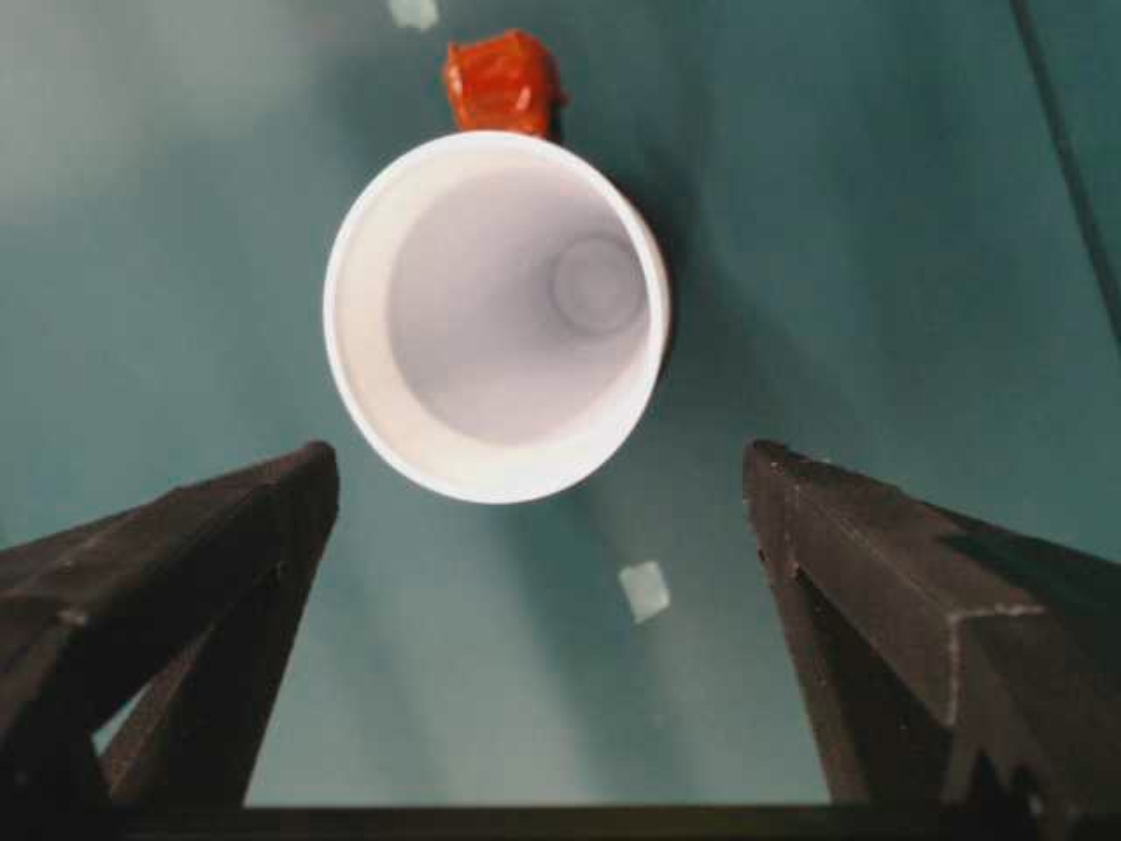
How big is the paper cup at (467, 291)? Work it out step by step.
Physical span ≈ 7.9 cm
Edge pixels: (364, 188), (621, 445)
Span in the image = √((621 − 364)² + (445 − 188)²) = 363 px
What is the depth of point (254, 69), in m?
0.317
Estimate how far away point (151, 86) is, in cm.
32.1
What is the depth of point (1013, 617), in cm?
6.9
